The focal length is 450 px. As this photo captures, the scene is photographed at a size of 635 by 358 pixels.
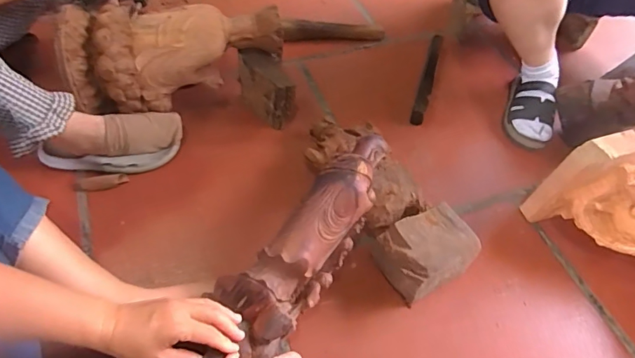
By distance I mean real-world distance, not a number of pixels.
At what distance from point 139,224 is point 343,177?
1.287 ft

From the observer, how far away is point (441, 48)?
1111 millimetres

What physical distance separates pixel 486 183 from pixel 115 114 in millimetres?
728

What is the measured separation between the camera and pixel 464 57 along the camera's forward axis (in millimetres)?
1094

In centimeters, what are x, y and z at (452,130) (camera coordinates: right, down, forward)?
(29.1, -10.5, 96.4)

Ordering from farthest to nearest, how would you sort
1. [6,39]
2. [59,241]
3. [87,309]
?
[6,39] > [59,241] > [87,309]

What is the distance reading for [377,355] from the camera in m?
0.67

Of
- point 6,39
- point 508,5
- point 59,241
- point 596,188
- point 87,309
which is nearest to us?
point 87,309

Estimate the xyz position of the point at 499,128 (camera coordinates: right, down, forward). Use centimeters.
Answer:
(39.9, -11.2, 98.0)

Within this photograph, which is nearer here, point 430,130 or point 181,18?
point 181,18

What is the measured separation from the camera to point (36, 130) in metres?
0.63

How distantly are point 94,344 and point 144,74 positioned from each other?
50.3 centimetres

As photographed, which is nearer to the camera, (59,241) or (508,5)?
(59,241)

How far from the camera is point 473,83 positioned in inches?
41.61

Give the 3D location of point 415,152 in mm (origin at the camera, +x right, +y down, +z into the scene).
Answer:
(206, -55, 932)

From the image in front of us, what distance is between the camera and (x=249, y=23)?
82.1 cm

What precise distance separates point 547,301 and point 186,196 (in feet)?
2.17

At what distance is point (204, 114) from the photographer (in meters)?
0.94

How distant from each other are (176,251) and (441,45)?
79.6 cm

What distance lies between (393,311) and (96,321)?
1.451ft

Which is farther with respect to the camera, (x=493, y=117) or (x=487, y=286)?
(x=493, y=117)

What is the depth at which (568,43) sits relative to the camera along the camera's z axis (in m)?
1.17

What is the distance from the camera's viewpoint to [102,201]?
810 millimetres
